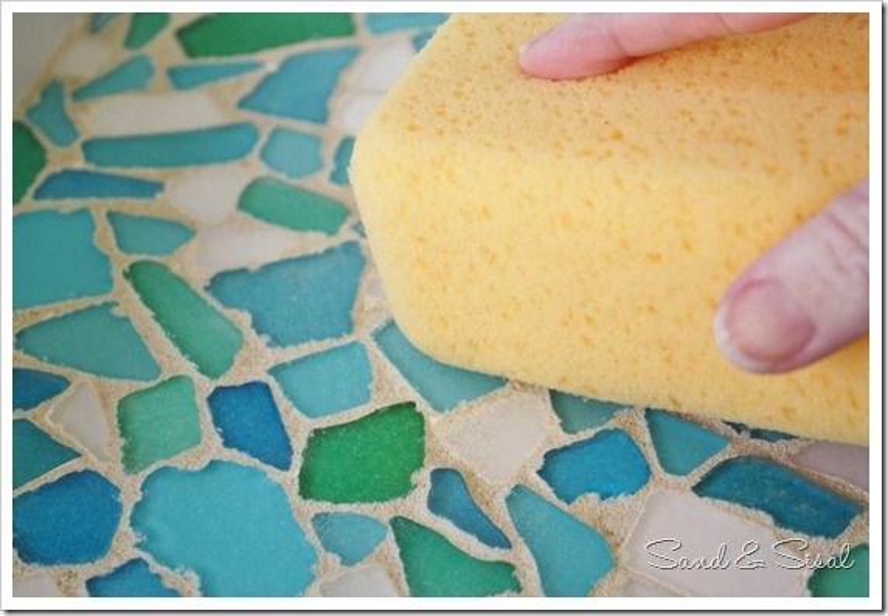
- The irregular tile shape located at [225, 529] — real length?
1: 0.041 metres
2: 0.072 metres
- 1
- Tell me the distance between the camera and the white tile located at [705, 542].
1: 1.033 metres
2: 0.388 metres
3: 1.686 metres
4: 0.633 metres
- 2
